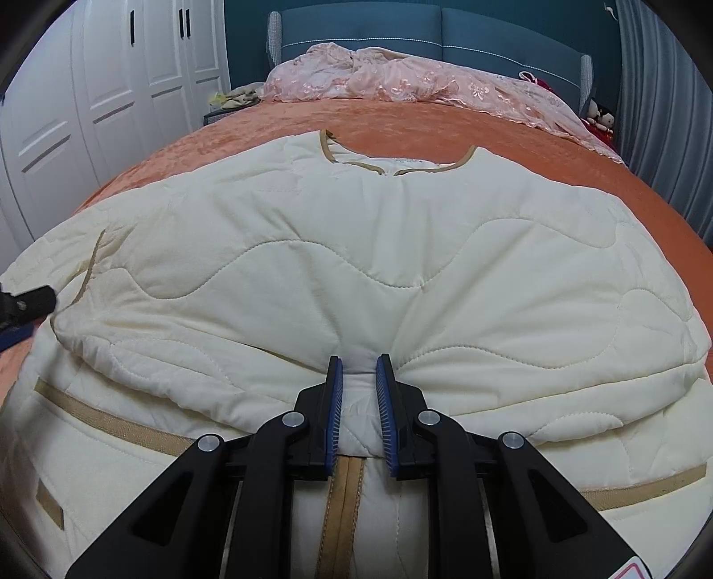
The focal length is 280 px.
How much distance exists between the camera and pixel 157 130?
93.6 cm

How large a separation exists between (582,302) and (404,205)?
11.1cm

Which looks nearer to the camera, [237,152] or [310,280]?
[310,280]

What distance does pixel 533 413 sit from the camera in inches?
3.12

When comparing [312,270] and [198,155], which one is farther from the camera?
[198,155]

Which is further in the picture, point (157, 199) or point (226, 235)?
point (157, 199)

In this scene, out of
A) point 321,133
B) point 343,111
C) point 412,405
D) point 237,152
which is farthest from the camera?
point 343,111

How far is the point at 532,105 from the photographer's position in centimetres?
76.7

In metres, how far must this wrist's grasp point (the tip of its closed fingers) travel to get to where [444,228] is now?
0.086

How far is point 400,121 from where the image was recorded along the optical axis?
50.6 cm

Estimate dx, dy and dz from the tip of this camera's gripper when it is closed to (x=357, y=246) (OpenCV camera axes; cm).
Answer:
(-0.1, -6.3, 0.5)

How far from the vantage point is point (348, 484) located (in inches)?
3.00

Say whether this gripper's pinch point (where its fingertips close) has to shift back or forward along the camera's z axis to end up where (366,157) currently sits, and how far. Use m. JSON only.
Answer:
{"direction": "forward", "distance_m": 0.141}

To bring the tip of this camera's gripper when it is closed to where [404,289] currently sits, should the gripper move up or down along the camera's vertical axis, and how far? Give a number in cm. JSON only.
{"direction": "up", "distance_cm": 4.1}

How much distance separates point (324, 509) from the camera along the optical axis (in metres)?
0.068

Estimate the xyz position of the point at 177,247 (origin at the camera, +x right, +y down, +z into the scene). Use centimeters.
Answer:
(-9.9, -2.8, 12.7)

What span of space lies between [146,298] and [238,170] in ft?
0.493

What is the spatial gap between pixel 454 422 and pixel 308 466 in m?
0.043

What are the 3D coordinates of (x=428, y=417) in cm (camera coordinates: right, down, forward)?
(2.1, 3.5, 7.5)

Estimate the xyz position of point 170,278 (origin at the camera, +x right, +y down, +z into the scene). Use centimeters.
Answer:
(-9.7, -1.1, 12.0)

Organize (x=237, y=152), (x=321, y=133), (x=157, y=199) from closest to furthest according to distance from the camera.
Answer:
(x=157, y=199), (x=321, y=133), (x=237, y=152)

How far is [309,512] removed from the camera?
0.067 metres

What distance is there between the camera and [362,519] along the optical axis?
67 mm

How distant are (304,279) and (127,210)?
168 mm

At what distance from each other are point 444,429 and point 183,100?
5.964ft

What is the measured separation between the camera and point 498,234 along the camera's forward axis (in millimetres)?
128

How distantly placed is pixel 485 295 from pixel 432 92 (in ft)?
3.515
